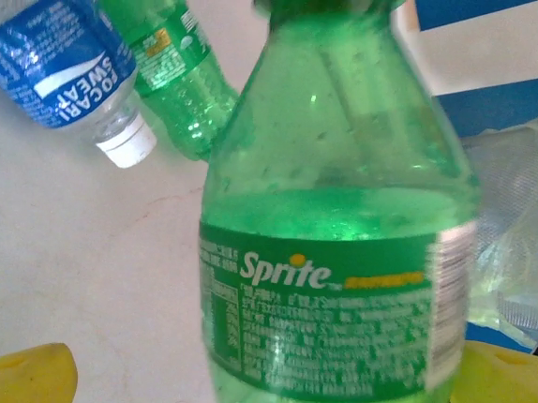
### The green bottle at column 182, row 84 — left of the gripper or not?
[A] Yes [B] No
[A] Yes

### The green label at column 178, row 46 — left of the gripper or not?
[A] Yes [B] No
[A] Yes

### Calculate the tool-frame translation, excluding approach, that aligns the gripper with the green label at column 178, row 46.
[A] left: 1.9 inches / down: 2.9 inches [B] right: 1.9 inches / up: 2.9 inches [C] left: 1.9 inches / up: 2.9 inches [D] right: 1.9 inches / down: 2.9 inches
[C] left: 1.9 inches / up: 2.9 inches

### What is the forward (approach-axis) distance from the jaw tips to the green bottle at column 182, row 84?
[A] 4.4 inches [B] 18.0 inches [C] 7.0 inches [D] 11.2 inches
[C] 7.0 inches

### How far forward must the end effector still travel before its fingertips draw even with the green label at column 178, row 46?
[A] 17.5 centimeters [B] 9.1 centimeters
[A] 17.5 centimeters

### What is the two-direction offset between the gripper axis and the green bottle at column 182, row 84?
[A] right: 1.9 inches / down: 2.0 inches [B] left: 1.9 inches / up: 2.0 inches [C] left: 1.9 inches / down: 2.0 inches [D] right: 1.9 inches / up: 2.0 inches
[B] left: 1.9 inches / up: 2.0 inches

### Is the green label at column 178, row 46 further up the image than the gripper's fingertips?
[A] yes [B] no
[A] yes

